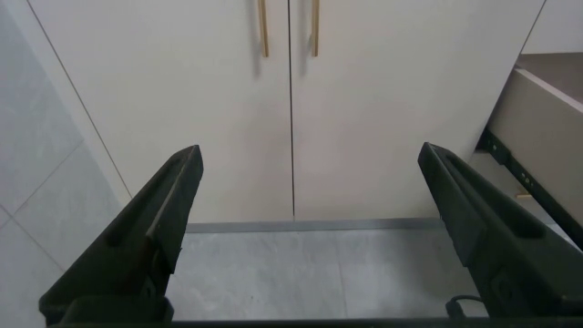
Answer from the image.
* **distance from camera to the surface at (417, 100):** 0.577 m
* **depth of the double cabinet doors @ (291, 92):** 0.561 m
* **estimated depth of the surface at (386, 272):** 0.801 m
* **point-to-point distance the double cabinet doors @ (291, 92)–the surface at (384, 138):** 0.225 m
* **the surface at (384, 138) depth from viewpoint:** 0.634 m
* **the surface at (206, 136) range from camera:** 0.622 m
